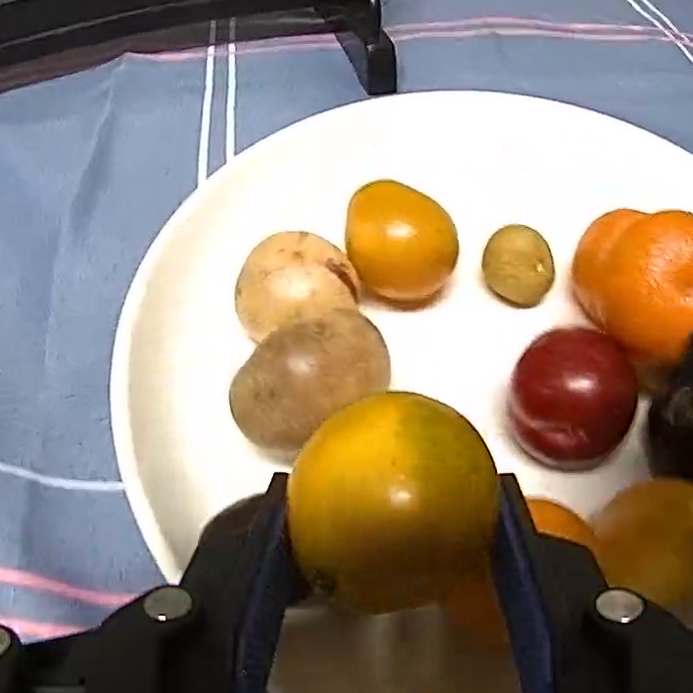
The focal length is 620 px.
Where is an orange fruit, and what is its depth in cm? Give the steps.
Position in the image: (399, 235)
Edge pixels: (402, 184), (402, 301)
Apparent size = 301 - 184 = 117 px
Actual size: about 3.8 cm
Depth = focal length * actual size / apparent size = 620 * 3.8 / 117 = 20.1 cm
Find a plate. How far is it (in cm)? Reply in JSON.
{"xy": [399, 684], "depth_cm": 12.9}
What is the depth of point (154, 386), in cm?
16.5
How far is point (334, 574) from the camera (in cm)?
9.3
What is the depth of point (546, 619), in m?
0.076
